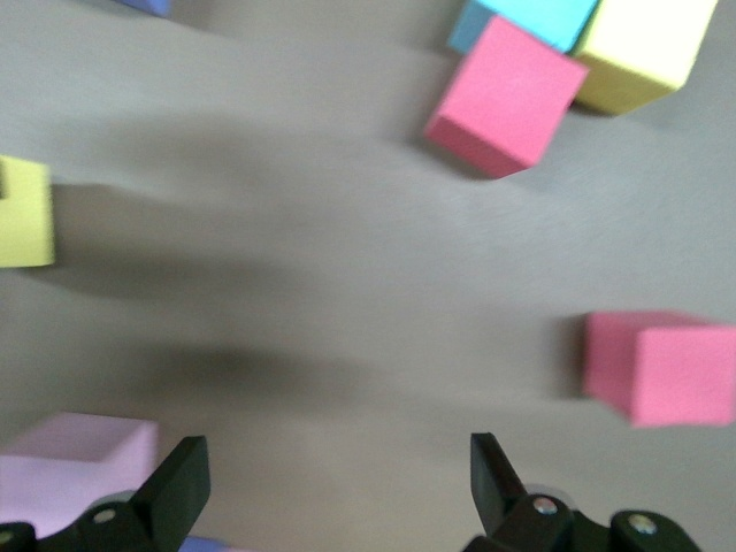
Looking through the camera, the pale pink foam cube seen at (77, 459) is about 0.25 m away.
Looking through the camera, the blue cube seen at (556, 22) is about 0.23 m away.
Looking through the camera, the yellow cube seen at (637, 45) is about 0.24 m away.
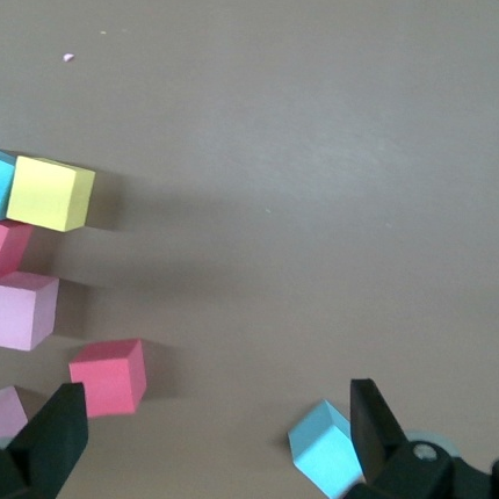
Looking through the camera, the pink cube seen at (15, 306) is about 0.45 m away.
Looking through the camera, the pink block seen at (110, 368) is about 0.45 m away.
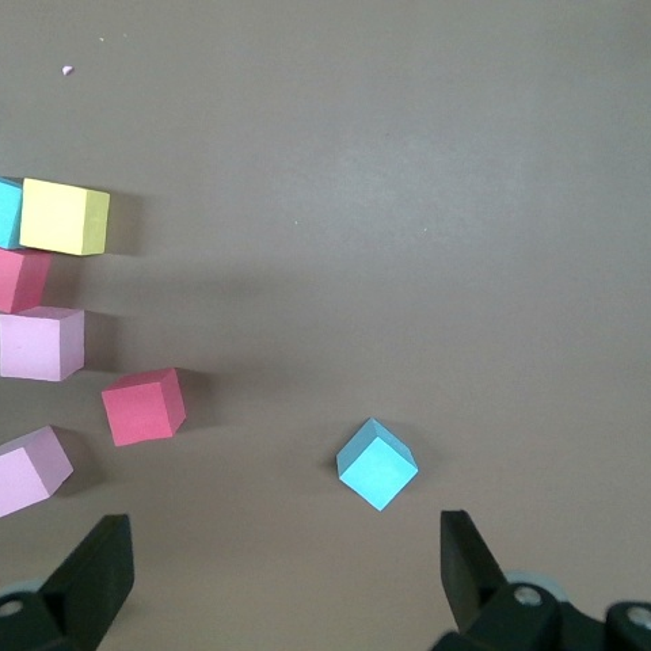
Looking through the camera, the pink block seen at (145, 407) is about 0.52 m away.
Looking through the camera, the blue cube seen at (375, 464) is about 0.54 m away.
